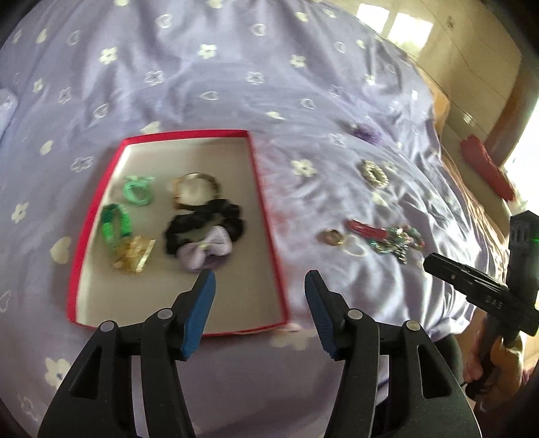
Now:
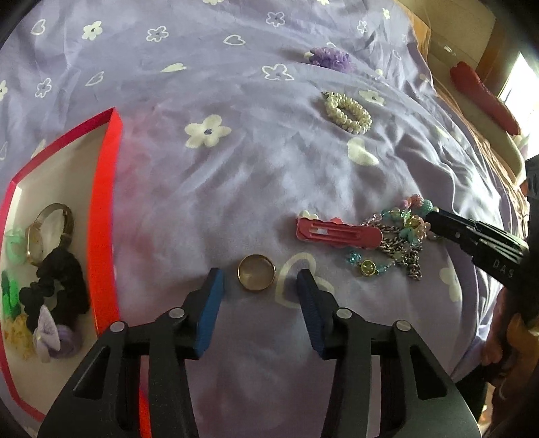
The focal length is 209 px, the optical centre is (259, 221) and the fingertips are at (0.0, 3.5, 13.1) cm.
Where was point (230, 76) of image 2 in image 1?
[311, 135]
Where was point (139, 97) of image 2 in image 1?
[255, 128]
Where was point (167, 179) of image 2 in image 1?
[286, 186]
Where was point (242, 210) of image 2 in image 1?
[325, 211]
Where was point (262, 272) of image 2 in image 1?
[337, 237]
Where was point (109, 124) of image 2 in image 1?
[252, 142]
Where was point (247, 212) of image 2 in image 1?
[328, 212]
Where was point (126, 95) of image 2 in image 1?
[243, 122]
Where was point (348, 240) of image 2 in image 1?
[371, 233]
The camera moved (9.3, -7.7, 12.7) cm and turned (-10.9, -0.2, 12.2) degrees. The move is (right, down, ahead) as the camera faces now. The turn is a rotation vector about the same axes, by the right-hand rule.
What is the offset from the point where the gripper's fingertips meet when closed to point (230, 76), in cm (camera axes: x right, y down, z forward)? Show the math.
Match in image 1: (311, 135)
Lens distortion: too large to triangulate
Estimated depth ≈ 20.6 cm
Right of the camera ≈ -3.5 cm
Down from the camera ≈ -17.6 cm
Offset = (right, down, depth) - fingertips = (-3.5, -17.6, 20.6) - (0.0, 3.5, 13.1) = (-3.5, -21.1, 7.5) cm
Would closing now pinch that exact spot? no
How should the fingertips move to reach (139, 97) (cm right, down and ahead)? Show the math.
Match in image 1: (255, 128)
Lens distortion: too large to triangulate
Estimated depth ≈ 18.4 cm
Right of the camera ≈ -14.3 cm
Down from the camera ≈ -14.7 cm
Offset = (right, down, depth) - fingertips = (-14.3, -14.7, 18.4) - (0.0, 3.5, 13.1) = (-14.3, -18.2, 5.3) cm
Would closing now pinch that exact spot? no
